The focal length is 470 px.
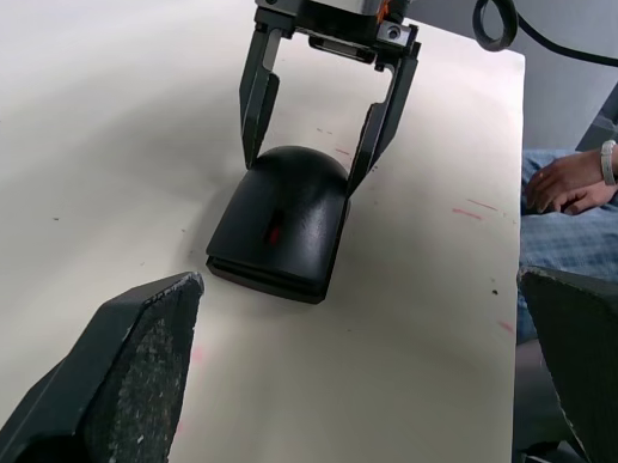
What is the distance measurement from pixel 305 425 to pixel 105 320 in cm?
11.9

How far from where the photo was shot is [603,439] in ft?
0.242

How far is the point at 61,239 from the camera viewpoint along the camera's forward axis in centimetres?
22.4

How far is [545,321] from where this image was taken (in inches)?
3.62

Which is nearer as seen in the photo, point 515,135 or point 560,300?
point 560,300

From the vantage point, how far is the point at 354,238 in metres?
0.266

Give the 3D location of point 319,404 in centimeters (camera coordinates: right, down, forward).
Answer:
(0.4, 6.7, 17.9)

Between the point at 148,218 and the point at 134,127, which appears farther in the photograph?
the point at 134,127

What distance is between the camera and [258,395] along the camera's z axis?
178mm

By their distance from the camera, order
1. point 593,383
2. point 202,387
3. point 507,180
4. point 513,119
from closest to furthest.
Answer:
point 593,383 < point 202,387 < point 507,180 < point 513,119

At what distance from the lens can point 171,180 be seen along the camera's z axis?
0.908 ft

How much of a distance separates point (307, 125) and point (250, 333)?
0.206 m

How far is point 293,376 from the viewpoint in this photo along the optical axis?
0.187 m

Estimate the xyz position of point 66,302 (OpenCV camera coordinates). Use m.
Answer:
(-0.101, 0.029, 0.197)

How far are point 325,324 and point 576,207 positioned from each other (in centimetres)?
83.9

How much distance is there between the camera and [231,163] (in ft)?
0.989

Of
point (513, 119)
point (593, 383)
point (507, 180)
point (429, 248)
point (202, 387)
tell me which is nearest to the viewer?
point (593, 383)

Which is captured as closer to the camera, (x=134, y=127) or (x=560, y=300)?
(x=560, y=300)

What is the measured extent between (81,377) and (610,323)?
0.079 meters

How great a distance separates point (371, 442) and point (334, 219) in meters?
0.110

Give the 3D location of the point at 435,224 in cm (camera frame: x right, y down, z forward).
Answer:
(8.0, -0.4, 29.5)

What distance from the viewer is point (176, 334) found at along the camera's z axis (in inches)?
3.43

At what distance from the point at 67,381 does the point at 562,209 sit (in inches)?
38.57
